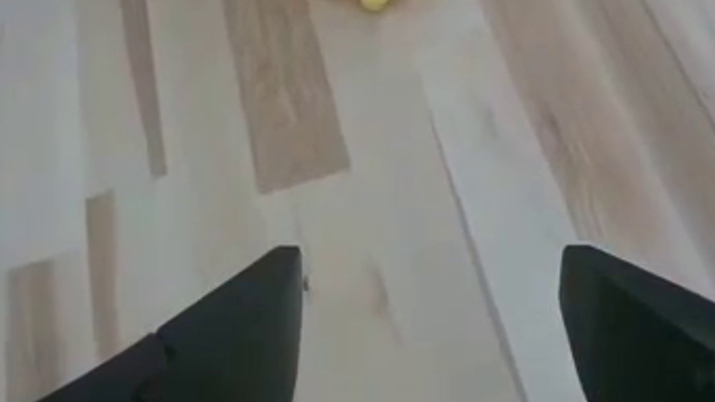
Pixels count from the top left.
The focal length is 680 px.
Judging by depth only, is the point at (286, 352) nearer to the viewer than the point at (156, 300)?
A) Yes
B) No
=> A
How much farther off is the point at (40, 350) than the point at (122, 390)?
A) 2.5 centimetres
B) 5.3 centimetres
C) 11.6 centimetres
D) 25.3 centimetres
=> D
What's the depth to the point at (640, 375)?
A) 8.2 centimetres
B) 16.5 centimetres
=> A
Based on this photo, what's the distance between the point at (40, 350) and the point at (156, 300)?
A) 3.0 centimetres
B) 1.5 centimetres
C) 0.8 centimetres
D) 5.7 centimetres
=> D
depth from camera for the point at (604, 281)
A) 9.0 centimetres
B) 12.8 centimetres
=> A
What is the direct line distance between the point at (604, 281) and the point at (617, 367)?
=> 1.1 centimetres
